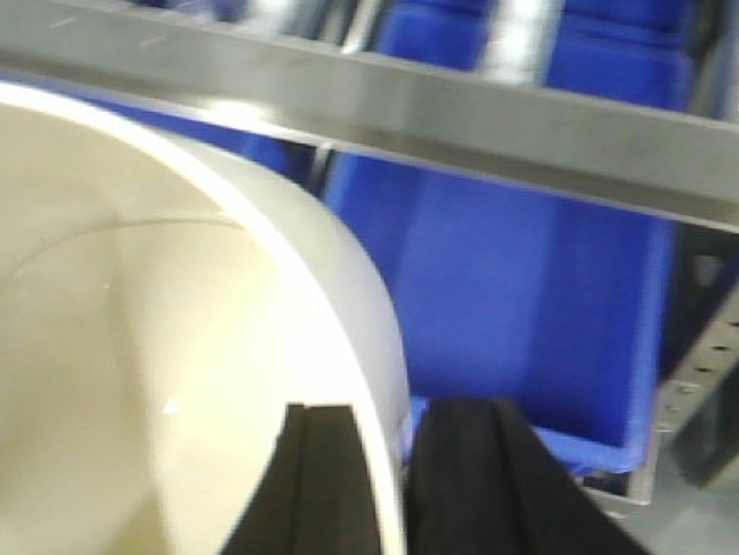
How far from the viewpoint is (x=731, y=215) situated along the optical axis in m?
0.493

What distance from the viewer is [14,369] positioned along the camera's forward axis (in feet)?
0.566

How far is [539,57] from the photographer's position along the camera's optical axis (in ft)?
1.591

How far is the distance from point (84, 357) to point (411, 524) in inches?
4.18

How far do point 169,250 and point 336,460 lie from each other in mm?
87

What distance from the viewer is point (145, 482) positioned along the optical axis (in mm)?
177

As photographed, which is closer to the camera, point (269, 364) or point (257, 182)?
point (257, 182)

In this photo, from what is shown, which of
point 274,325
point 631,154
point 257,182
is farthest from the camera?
point 631,154

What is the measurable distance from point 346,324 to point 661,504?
1.115m

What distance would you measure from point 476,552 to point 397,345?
56 millimetres

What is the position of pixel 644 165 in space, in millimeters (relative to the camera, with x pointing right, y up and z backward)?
(157, 64, -463)

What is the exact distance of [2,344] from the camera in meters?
0.171

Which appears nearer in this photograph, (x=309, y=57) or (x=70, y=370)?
(x=70, y=370)

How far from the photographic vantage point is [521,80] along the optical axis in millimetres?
457

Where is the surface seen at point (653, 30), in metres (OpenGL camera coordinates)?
(0.345, 0.301, -0.987)

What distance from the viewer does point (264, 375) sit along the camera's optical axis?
17.0 centimetres

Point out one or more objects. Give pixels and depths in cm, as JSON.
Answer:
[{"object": "white bin", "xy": [84, 365], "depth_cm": 17.5}]

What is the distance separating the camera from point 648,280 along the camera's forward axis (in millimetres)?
847
